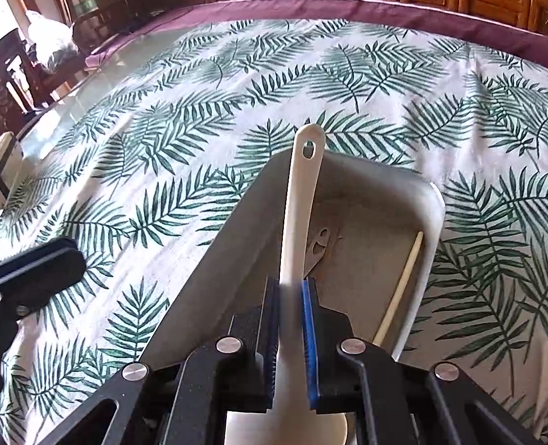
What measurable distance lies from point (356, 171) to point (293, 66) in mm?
259

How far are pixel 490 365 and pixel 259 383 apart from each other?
169mm

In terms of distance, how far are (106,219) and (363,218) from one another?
256 mm

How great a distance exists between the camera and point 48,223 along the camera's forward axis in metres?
0.312

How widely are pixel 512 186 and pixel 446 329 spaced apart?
0.150 m

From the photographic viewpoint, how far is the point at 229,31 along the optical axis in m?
0.529

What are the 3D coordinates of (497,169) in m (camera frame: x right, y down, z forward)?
(0.207, -0.048, 0.221)

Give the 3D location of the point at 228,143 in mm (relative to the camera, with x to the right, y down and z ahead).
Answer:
(-49, -82, 309)

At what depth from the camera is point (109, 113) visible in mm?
427

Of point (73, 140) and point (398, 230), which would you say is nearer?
point (398, 230)

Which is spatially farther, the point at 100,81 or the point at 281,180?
the point at 100,81

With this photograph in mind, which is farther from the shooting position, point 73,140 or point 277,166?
point 73,140

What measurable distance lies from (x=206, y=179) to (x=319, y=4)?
36.29 inches

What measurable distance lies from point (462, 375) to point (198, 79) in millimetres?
474

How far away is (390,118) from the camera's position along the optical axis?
28.3cm

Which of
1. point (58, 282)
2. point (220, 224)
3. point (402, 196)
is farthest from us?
point (220, 224)

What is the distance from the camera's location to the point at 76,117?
47.9 centimetres

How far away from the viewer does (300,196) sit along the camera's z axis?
127 millimetres

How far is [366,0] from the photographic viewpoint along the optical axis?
81.0cm

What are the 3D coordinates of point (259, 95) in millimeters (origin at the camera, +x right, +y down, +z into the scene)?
(-19, -157, 353)

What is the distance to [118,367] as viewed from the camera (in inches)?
7.76

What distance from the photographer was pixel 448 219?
20.8 centimetres

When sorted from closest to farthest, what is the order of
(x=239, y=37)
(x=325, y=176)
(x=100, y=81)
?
(x=325, y=176) < (x=239, y=37) < (x=100, y=81)
